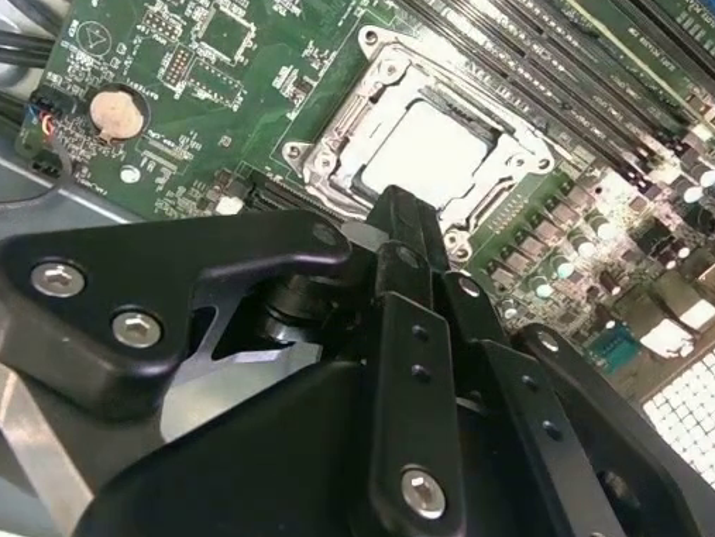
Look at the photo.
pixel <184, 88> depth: 0.22 metres
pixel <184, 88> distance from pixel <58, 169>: 0.06 metres
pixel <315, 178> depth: 0.24 metres
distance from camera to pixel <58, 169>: 0.23 metres
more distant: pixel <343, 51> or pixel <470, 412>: pixel <343, 51>
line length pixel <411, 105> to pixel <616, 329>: 0.18 metres
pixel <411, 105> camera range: 0.22 metres
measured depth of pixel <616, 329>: 0.30 metres
